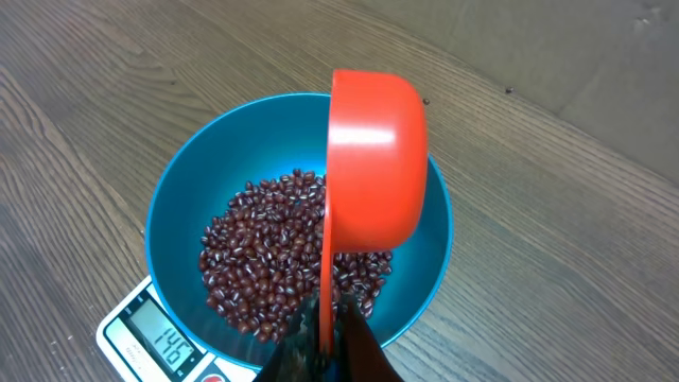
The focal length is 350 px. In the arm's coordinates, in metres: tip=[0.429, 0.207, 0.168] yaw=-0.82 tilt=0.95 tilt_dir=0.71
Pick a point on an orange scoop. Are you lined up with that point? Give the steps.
Orange scoop: at (376, 176)
Where the gripper would land if lowered straight down: (324, 358)
Error right in the image ~ 0.009 m
Error up in the image ~ 0.034 m
Image right, in the arm's axes = (cos(yaw), sin(yaw)) = (cos(-0.82), sin(-0.82)) = (0.682, -0.731)
Image up, in the arm's axes = (-sin(yaw), cos(yaw)) = (0.731, 0.682)
Move = error right * image right + error up * image up = 0.009 * (0.682, -0.731) + 0.034 * (0.731, 0.682) = (0.031, 0.017) m
Target = tip + move = (0.429, 0.207) + (0.031, 0.017) = (0.460, 0.224) m
Distance to move = sqrt(0.031**2 + 0.017**2) = 0.035 m
Lined up (within 0.02 m)? 0.035 >= 0.02, so no
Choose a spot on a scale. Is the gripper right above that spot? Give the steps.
Scale: at (152, 353)
Where the gripper would land if lowered straight down: (324, 358)
Error right in the image ~ -0.116 m
Error up in the image ~ 0.000 m
Image right, in the arm's axes = (cos(yaw), sin(yaw)) = (cos(-0.82), sin(-0.82)) = (0.682, -0.731)
Image up, in the arm's axes = (-sin(yaw), cos(yaw)) = (0.731, 0.682)
Move = error right * image right + error up * image up = -0.116 * (0.682, -0.731) + 0.000 * (0.731, 0.682) = (-0.079, 0.085) m
Target = tip + move = (0.429, 0.207) + (-0.079, 0.085) = (0.350, 0.292) m
Distance to move = sqrt((-0.079)**2 + 0.085**2) = 0.116 m
Lined up (within 0.02 m)? 0.116 >= 0.02, so no
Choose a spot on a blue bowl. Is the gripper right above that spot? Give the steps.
Blue bowl: at (265, 139)
Where the gripper would land if lowered straight down: (324, 358)
Error right in the image ~ -0.047 m
Error up in the image ~ 0.138 m
Image right, in the arm's axes = (cos(yaw), sin(yaw)) = (cos(-0.82), sin(-0.82)) = (0.682, -0.731)
Image up, in the arm's axes = (-sin(yaw), cos(yaw)) = (0.731, 0.682)
Move = error right * image right + error up * image up = -0.047 * (0.682, -0.731) + 0.138 * (0.731, 0.682) = (0.069, 0.128) m
Target = tip + move = (0.429, 0.207) + (0.069, 0.128) = (0.498, 0.335) m
Distance to move = sqrt(0.069**2 + 0.128**2) = 0.145 m
Lined up (within 0.02 m)? 0.145 >= 0.02, so no
